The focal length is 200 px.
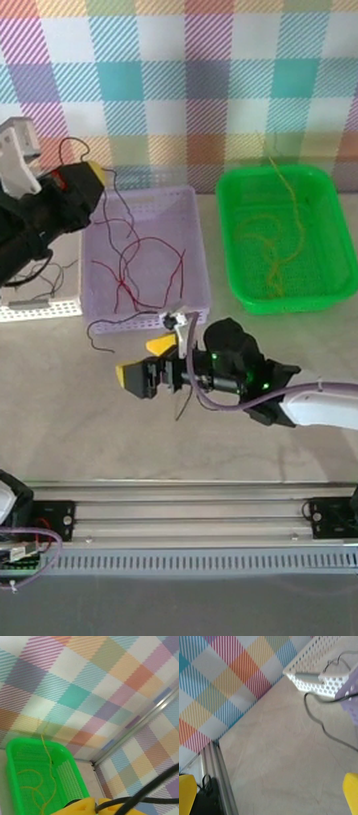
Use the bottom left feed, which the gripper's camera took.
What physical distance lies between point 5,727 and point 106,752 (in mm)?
526

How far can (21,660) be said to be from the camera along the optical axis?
0.517m

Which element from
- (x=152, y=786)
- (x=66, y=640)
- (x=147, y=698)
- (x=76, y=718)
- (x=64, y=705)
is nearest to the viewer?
(x=152, y=786)

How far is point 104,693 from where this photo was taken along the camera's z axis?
28.03 inches

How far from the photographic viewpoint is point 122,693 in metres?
0.743

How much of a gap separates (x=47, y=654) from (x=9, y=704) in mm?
197

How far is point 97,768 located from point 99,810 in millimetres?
990

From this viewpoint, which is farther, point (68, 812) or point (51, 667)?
point (51, 667)

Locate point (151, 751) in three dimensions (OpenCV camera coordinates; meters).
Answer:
(0.280, 0.117, 0.861)

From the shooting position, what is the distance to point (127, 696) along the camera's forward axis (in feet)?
2.519

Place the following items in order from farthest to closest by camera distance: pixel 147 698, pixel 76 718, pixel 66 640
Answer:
pixel 147 698
pixel 76 718
pixel 66 640

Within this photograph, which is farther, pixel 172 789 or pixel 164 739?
pixel 164 739

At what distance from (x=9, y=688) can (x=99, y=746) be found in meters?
0.537

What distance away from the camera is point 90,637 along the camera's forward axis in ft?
1.754

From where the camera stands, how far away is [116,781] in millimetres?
958

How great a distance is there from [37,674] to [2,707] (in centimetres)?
15.4

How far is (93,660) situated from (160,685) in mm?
341

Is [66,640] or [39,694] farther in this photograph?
[39,694]

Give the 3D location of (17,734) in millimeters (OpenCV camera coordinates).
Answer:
(-259, 34, 708)

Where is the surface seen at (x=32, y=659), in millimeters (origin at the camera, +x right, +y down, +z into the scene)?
(-149, -173, 526)

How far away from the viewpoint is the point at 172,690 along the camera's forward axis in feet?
2.708

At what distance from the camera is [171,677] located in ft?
2.533

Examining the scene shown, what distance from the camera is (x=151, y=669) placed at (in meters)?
0.701
